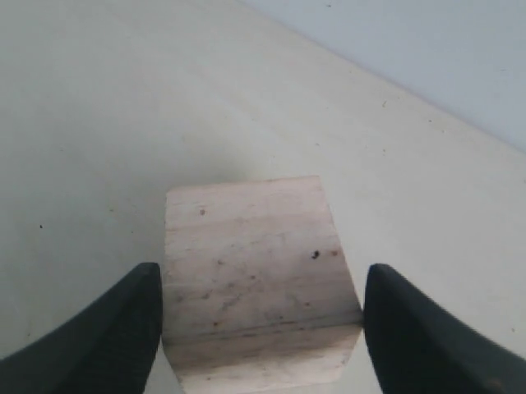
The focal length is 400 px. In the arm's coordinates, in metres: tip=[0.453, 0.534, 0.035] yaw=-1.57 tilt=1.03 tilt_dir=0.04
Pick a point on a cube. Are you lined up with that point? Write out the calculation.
Cube: pixel (256, 280)
Where the gripper would land if lowered vertically: (260, 294)
Offset right in the image ≈ -0.002 m
Offset up in the image ≈ 0.004 m
Image right, in the arm's axes = (cos(yaw), sin(yaw)) = (cos(-1.57), sin(-1.57)) = (0.001, -1.000)
Image up, in the arm's axes = (-sin(yaw), cos(yaw)) = (1.000, 0.001)
Move = offset right * image right + offset up * image up = -0.002 * (0.001, -1.000) + 0.004 * (1.000, 0.001) = (0.004, 0.002) m
Target = tip + move = (0.453, 0.534) + (0.004, 0.002) = (0.457, 0.536) m
Length of the move = sqrt(0.004^2 + 0.002^2) = 0.004 m
Lined up (within 0.02 m)? 0.004 < 0.02, so yes
